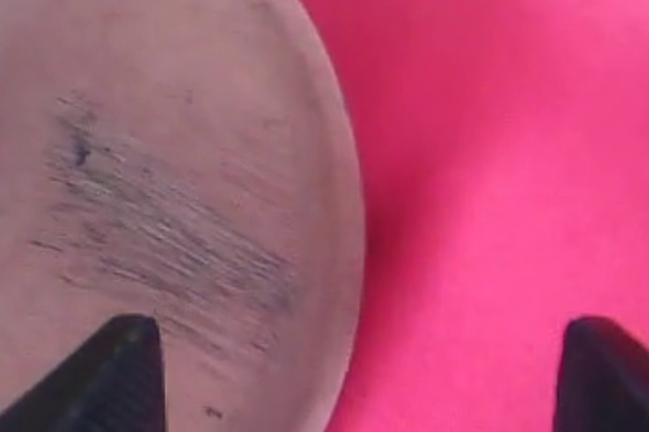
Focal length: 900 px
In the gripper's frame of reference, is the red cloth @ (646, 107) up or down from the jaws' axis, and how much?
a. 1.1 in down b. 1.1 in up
b. 1.1 in up

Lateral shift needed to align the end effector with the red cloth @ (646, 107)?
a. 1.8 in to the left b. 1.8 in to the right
b. 1.8 in to the right

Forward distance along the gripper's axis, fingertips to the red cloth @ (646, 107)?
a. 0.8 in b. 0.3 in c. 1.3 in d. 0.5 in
c. 1.3 in

